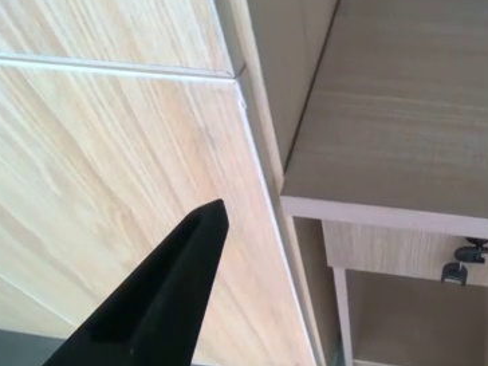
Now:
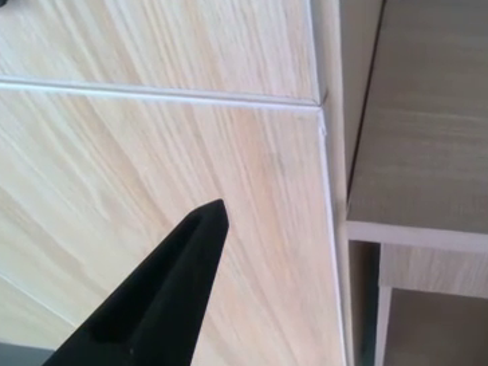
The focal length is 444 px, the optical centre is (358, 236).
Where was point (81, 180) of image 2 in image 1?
[27, 153]
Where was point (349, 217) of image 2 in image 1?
[284, 192]
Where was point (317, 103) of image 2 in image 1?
[231, 76]
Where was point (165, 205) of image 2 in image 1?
[110, 180]
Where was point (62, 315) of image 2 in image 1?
[33, 296]
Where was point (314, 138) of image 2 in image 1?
[236, 111]
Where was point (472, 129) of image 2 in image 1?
[412, 111]
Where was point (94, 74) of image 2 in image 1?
[21, 45]
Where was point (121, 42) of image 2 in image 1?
[41, 13]
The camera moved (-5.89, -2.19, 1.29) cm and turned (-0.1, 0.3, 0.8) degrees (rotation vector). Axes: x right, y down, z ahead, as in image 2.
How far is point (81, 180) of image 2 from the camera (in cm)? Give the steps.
Match in image 1: (27, 153)
Lens distortion: too large to triangulate
Depth ≈ 36.2 cm
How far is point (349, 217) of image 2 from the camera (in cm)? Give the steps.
Match in image 1: (284, 192)
Lens distortion: small
Without the rotation = (284, 192) rotated by (0.1, -0.3, -0.8) degrees = (281, 192)
Parallax in x = 281 − 349 = -68 px
Pixels from centre = 281 − 358 = -77 px
Depth = (focal length × move right − pixels from centre × move ahead) / parallax = (444 × (-5.89) − (-77) × 1.29) / (-68) = (-2615.16 − (-99.33)) / (-68) = -2515.83 / (-68) = 37.0 cm
